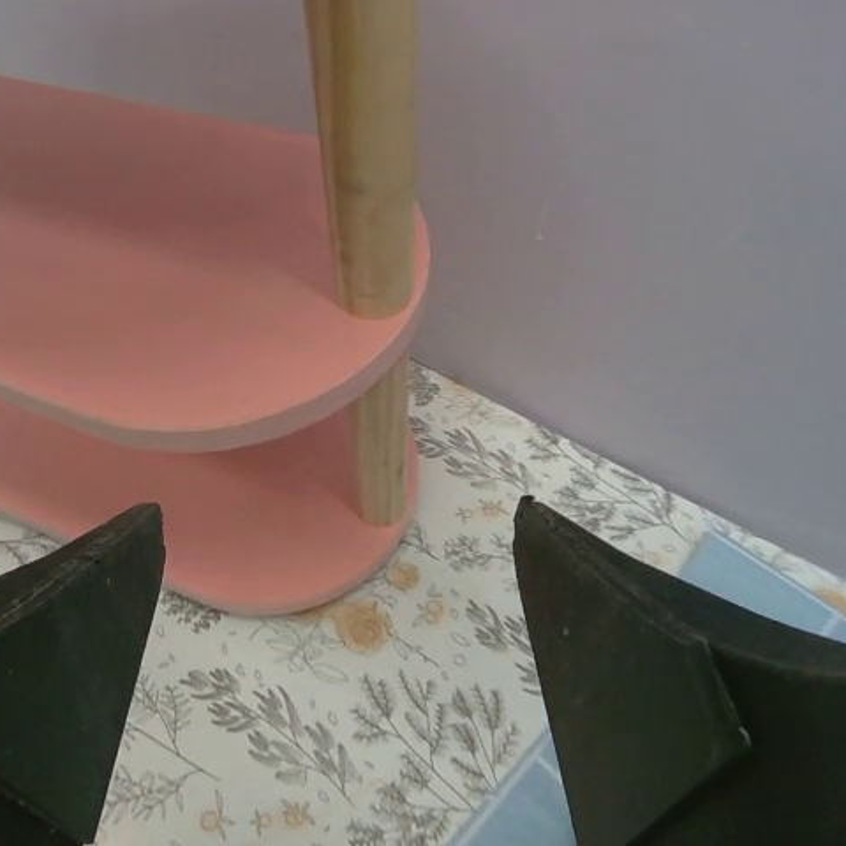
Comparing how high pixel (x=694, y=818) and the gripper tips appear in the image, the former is lower.
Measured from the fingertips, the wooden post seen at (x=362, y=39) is 12.5 centimeters away.
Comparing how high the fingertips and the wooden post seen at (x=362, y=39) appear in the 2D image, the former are lower.
